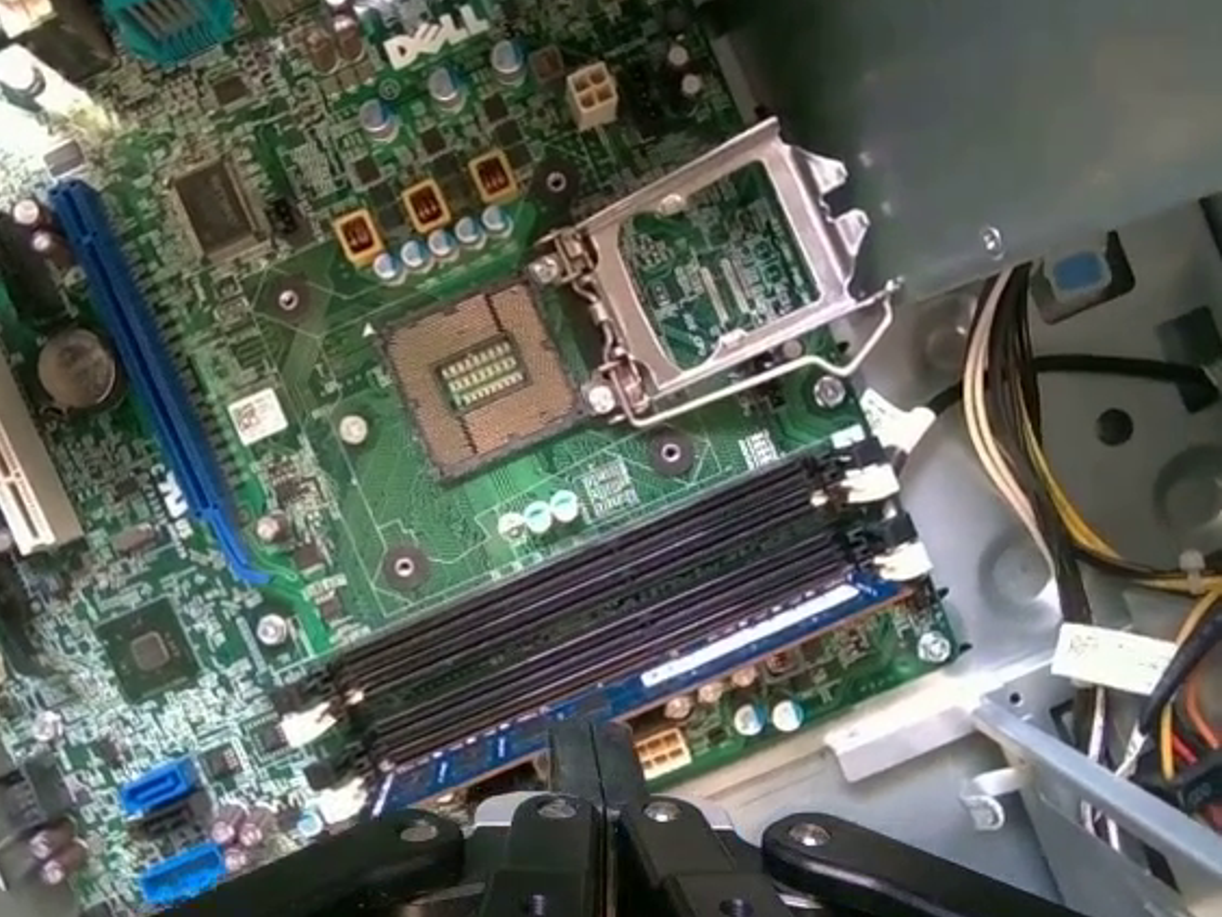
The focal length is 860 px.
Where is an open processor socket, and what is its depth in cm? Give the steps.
Position in the image: (482, 378)
Edges: (450, 306), (515, 452)
Apparent span = √((515 - 450)² + (452 - 306)²) = 160 px
Real span ≈ 4.1 cm
Depth = focal length · real span / apparent span = 860 · 4.1 / 160 = 22.0 cm
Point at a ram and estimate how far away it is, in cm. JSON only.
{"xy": [703, 657], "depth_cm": 19.6}
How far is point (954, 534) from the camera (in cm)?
23.1
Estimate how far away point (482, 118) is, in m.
0.22
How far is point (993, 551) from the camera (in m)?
0.23
